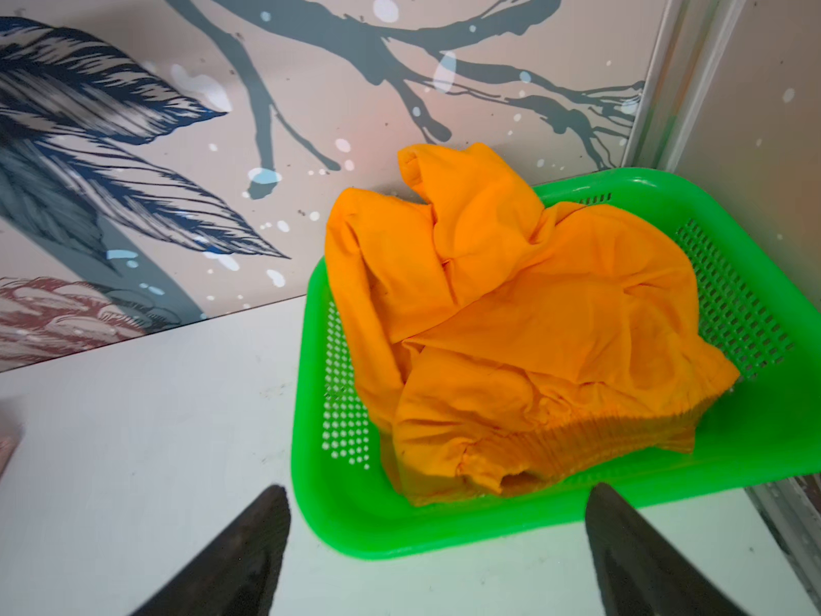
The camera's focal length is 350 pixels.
Nudging the green basket seen at (x=790, y=422) so it sits nearer the image's vertical centre line means moving it which way, right or left?

left

As a diptych made by cutting this image in two, which panel shows the part of the green basket seen at (x=790, y=422), right or left?

right

